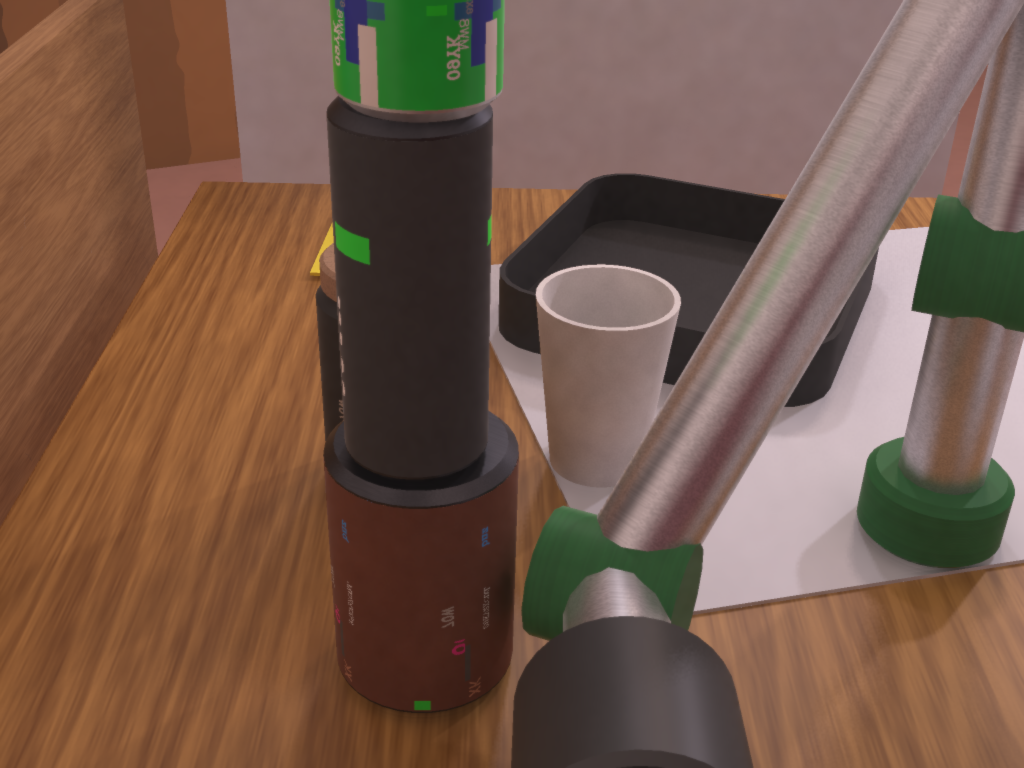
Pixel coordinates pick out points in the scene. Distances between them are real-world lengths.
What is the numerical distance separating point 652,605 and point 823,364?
0.30m

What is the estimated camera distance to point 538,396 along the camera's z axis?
2.290ft

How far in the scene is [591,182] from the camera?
876 millimetres

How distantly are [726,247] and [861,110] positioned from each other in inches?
16.17

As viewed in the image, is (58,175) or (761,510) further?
(58,175)

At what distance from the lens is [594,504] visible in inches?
24.06

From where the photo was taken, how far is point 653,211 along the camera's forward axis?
89.9 centimetres

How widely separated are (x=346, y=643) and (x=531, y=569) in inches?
3.35

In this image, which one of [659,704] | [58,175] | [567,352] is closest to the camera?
[659,704]

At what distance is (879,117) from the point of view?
456mm

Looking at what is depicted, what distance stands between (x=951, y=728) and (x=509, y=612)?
183 millimetres

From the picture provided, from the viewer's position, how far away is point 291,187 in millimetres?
961

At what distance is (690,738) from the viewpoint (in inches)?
13.50

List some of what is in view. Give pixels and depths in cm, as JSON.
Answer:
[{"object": "can", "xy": [424, 576], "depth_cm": 45.1}]

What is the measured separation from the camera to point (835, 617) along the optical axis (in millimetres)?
547

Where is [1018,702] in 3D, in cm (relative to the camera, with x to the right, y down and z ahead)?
(20.9, 13.1, 50.5)

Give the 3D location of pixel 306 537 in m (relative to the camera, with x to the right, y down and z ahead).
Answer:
(-0.098, 0.074, 0.587)

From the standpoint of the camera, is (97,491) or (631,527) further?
(97,491)
